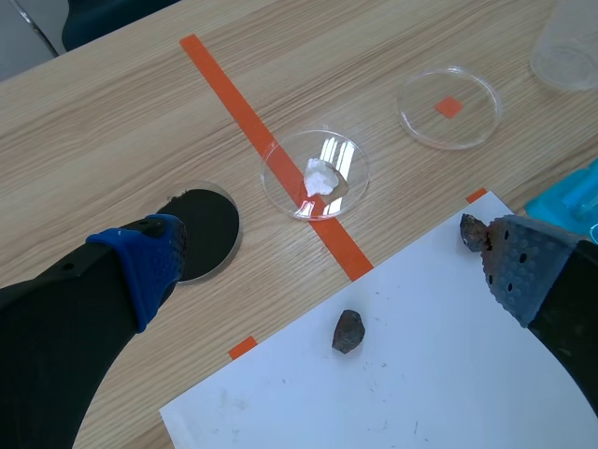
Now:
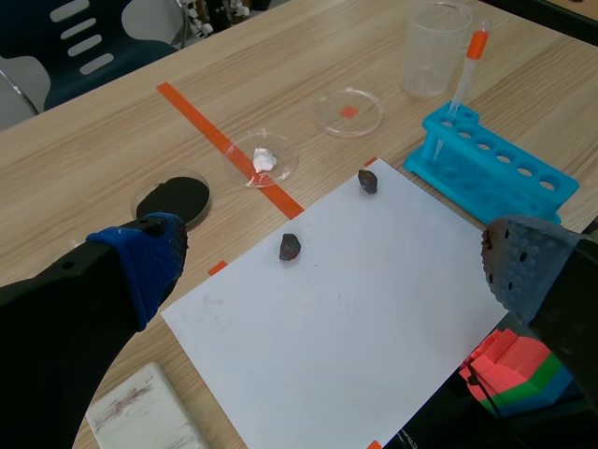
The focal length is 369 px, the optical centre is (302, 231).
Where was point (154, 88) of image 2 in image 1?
[177, 42]
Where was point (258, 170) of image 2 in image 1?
[310, 192]
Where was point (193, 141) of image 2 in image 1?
[223, 133]
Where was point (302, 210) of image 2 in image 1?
[370, 266]
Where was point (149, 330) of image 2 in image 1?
[142, 436]
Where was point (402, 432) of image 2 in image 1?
out of view
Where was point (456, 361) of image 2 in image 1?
out of view
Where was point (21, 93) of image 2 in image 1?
[30, 21]
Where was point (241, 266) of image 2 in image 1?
[276, 349]
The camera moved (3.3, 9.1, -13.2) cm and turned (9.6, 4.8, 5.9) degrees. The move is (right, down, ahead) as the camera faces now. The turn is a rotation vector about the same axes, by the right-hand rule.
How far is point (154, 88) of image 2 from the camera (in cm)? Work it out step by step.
In image 1: (177, 42)
Lens distortion: small
With the camera's turn undone = (177, 42) rotated by (-9.6, -4.8, -5.9) degrees = (136, 124)
Shift in y = 124 - 88 = 36 px
Pixels from centre = 124 - 231 = -107 px
Depth = (focal length * move down - pixels from centre * move ahead) / shift = (369 * 9.1 - (-107) * (-13.2)) / 36 = (3357.9 - 1412.4) / 36 = 1945.5 / 36 = 54.0 cm
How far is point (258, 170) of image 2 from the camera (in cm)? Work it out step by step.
In image 1: (310, 192)
Lens distortion: small
With the camera's turn undone = (310, 192) rotated by (-9.6, -4.8, -5.9) degrees = (278, 255)
Shift in y = 255 - 170 = 85 px
Pixels from centre = 255 - 231 = 24 px
Depth = (focal length * move down - pixels from centre * move ahead) / shift = (369 * 9.1 - 24 * (-13.2)) / 85 = (3357.9 - (-316.8)) / 85 = 3674.7 / 85 = 43.2 cm
